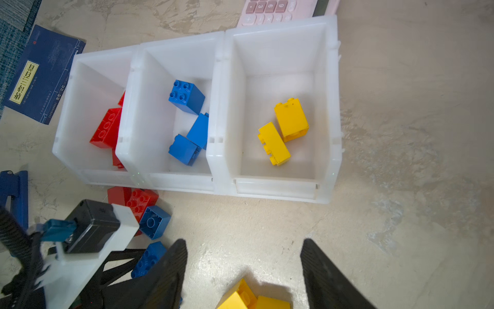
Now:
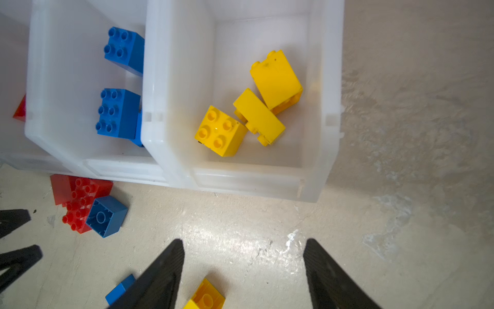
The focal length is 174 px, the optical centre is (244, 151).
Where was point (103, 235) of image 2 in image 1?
[152, 237]
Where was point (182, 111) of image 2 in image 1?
[231, 136]
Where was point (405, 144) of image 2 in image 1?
[391, 161]
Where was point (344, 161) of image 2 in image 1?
[346, 174]
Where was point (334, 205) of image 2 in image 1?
[342, 209]
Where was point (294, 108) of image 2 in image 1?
[306, 135]
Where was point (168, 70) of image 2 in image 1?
[226, 110]
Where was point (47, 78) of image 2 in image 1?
[136, 114]
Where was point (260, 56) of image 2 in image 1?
[280, 99]
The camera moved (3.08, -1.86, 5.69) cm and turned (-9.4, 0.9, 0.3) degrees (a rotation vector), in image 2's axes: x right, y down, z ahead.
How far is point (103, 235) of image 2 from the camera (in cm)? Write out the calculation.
In image 1: (152, 237)
Lens distortion: small, but non-square pixels can throw off triangulation
Depth ≈ 20.3 cm
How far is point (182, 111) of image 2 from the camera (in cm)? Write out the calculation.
In image 1: (231, 136)
Lens distortion: small
Corrected for the turn = (231, 136) rotated by (9.4, -0.9, -0.3) degrees = (228, 107)
Parallax in x = 228 − 182 = 46 px
Pixels from centre = 228 − 244 = -16 px
Depth = (focal length × move right − pixels from centre × move ahead) / parallax = (174 × 3.08 − (-16) × 5.69) / 46 = (535.92 − (-91.04)) / 46 = 626.96 / 46 = 13.6 cm
